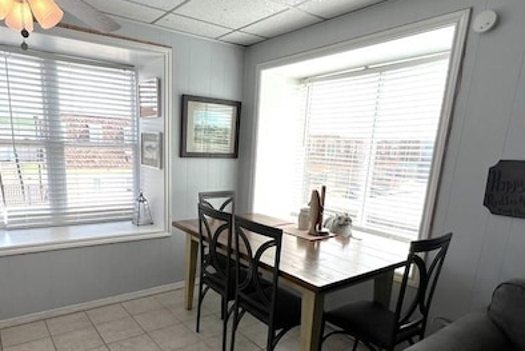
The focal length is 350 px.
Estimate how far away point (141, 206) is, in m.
3.442
